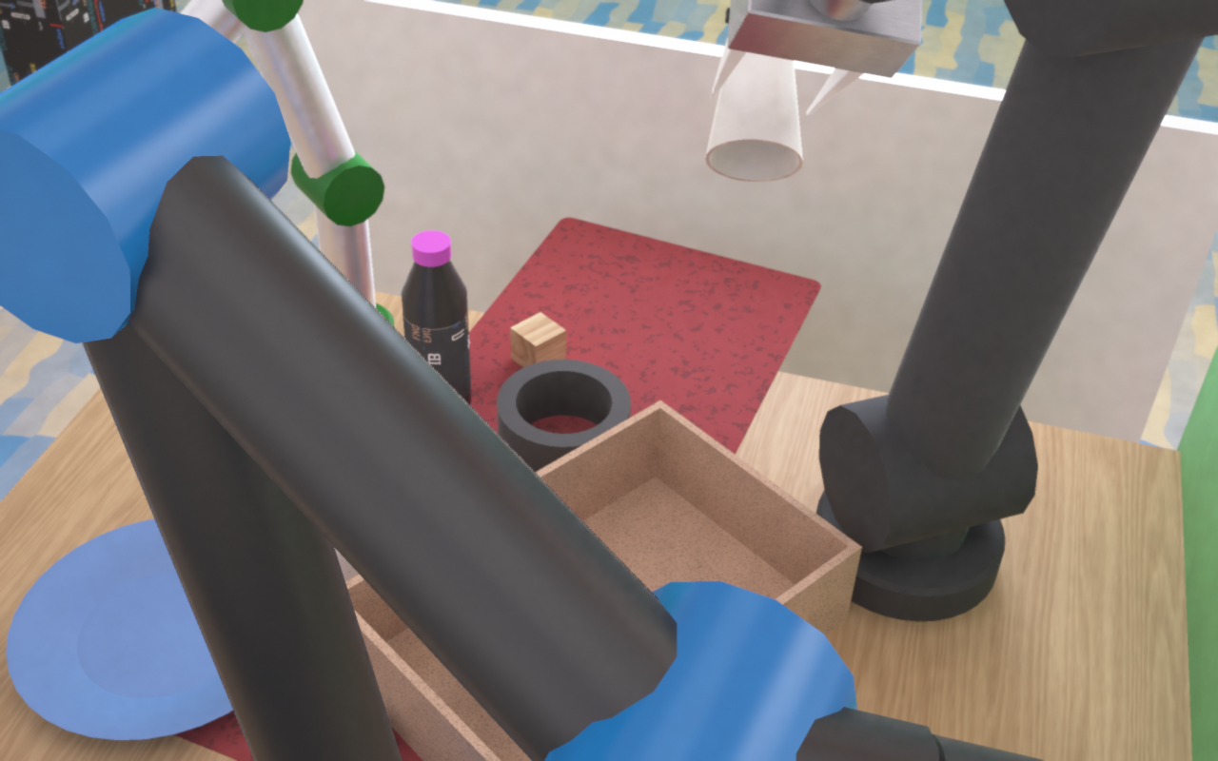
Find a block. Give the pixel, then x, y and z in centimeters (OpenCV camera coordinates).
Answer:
(538, 341), at (-6.0, -3.3, 120.1)

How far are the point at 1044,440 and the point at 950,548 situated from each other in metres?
0.206

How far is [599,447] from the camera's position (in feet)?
3.436

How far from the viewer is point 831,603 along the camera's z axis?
98.5cm

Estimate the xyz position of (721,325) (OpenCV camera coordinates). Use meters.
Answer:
(0.101, -0.049, 1.280)

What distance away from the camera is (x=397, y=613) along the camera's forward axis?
17.84 inches

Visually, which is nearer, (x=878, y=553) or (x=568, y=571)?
(x=568, y=571)

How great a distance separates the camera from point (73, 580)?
1.010 metres

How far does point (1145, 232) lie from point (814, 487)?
452 mm

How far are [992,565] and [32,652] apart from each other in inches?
26.28

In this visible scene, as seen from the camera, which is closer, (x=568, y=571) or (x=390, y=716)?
(x=568, y=571)

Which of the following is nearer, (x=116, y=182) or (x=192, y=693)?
(x=116, y=182)

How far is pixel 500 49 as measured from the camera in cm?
139.6

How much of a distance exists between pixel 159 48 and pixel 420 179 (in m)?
1.046

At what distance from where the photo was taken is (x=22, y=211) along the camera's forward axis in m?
0.455

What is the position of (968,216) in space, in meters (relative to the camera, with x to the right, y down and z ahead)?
(0.207, -0.095, 0.821)

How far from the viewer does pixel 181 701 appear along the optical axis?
93.8 centimetres

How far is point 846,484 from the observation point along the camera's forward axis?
1.008 m
